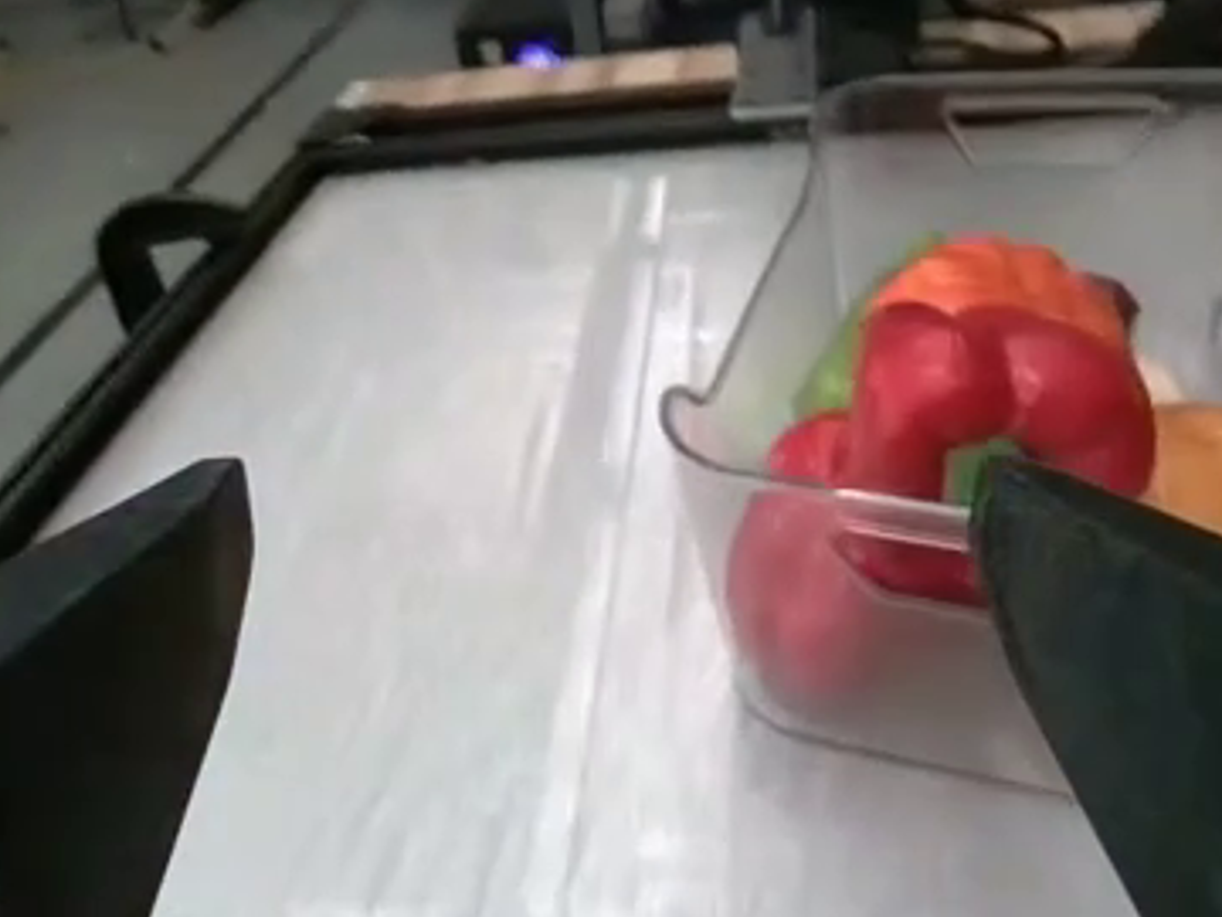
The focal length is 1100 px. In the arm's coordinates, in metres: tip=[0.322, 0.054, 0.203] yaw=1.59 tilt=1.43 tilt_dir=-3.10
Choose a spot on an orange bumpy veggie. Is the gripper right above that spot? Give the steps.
Orange bumpy veggie: at (979, 273)
Where the gripper would land: below the picture
Offset right in the picture ≈ 0.116 m
Offset up in the picture ≈ 0.209 m
Picture right, in the arm's axes = (cos(yaw), sin(yaw)) = (cos(1.59), sin(1.59)) = (-0.019, 1.000)
Picture up, in the arm's axes = (-sin(yaw), cos(yaw)) = (-1.000, -0.019)
Move = offset right · picture right + offset up · picture up = 0.116 · (-0.019, 1.000) + 0.209 · (-1.000, -0.019) = (-0.211, 0.112) m
Goal = tip + move = (0.322, 0.054) + (-0.211, 0.112) = (0.111, 0.166) m
Distance to move = √((-0.211)² + 0.112²) = 0.239 m
Lined up (within 0.02 m)? 0.239 ≥ 0.02, so no
